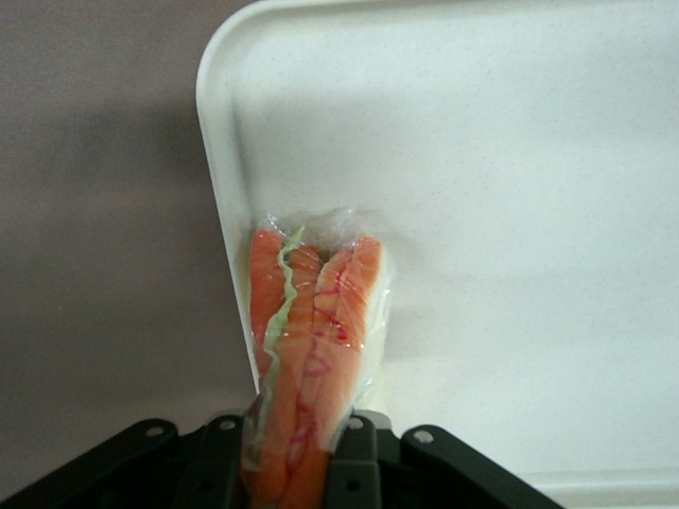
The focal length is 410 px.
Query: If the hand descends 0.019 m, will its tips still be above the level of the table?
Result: Yes
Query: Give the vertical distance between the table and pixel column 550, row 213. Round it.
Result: Around 0.00 m
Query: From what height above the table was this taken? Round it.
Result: Around 0.17 m
